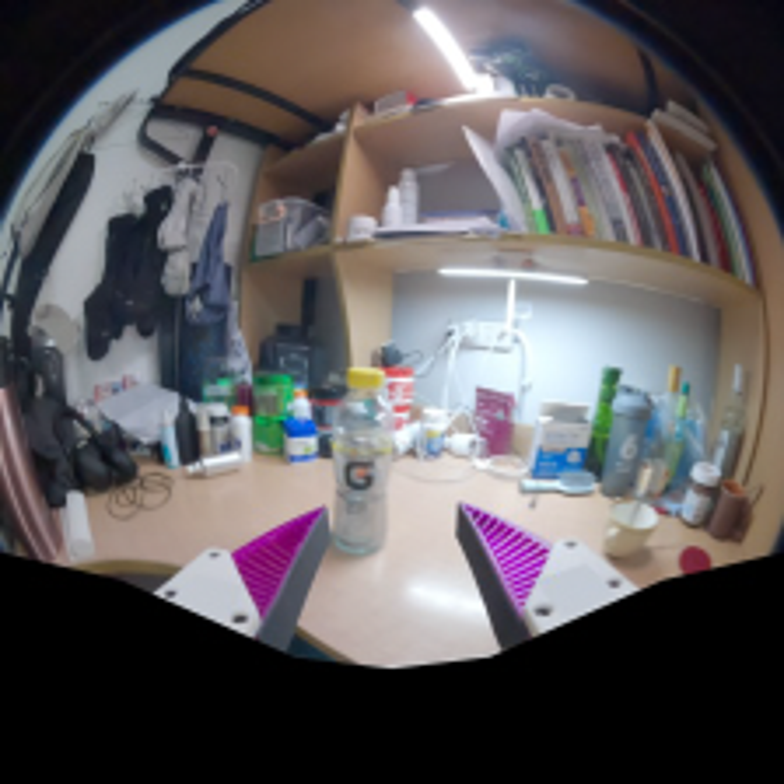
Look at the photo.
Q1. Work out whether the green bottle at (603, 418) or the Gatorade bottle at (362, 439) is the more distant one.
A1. the green bottle

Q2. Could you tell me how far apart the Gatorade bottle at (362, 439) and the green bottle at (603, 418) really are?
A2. 0.549m

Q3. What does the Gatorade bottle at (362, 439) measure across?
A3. 0.064m

